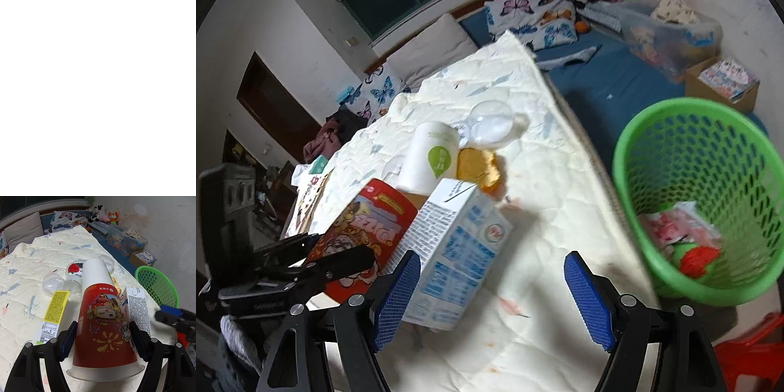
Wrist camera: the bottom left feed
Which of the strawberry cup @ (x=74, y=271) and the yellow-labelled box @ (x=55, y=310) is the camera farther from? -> The strawberry cup lies farther out.
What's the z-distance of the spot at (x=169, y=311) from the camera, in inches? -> That's 6.7in.
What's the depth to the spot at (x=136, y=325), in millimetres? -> It's roughly 95mm from the lens.
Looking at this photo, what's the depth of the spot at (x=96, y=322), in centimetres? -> Maybe 9.3cm.
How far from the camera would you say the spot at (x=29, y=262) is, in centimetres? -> I'd say 26.1cm.
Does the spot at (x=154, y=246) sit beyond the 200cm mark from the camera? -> No
